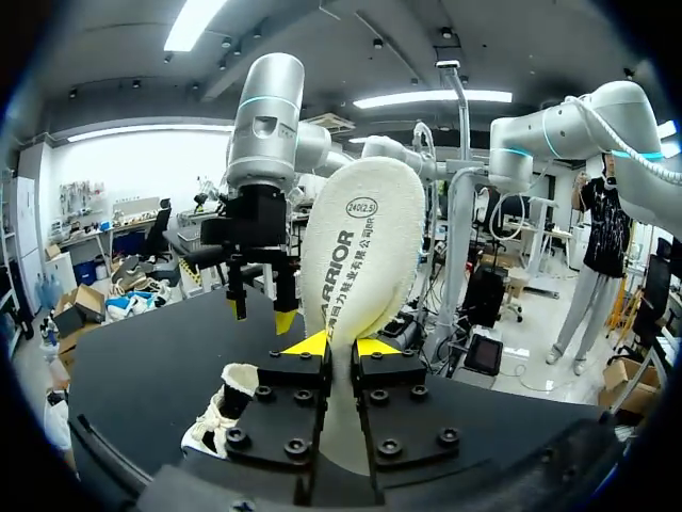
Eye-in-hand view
Compute the norm of the vector from the surface at (371, 92) to the surface at (185, 174). Answer: Somewhere around 4.194 meters.
The surface at (384, 236) and the surface at (413, 193): distance? Answer: Approximately 0.029 meters.
Taking depth into account, what's the distance between the surface at (455, 117) and the surface at (458, 354)? Answer: Around 5.027 meters, point to point.
